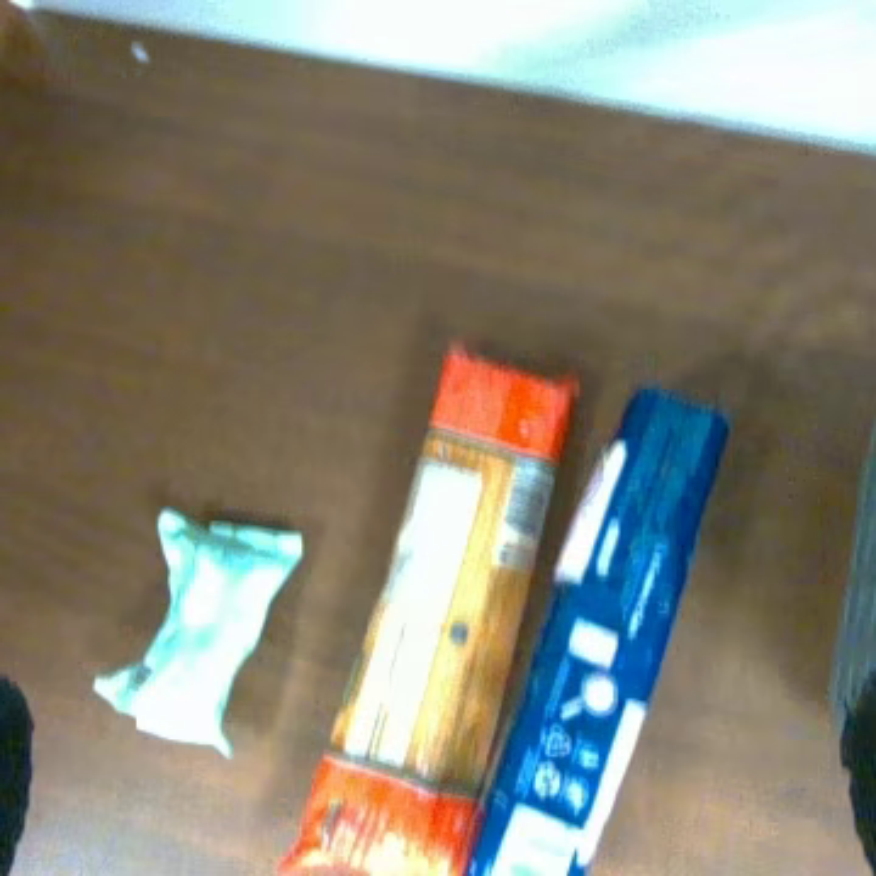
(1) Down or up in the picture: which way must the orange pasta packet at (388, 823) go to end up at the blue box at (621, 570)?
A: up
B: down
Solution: A
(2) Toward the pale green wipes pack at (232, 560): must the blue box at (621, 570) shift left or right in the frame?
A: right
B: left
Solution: B
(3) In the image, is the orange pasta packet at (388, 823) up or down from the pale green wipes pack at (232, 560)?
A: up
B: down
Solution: B
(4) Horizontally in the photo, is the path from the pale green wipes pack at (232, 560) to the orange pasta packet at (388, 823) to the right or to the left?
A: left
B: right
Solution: B
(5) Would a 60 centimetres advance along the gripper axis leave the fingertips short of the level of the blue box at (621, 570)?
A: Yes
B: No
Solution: B
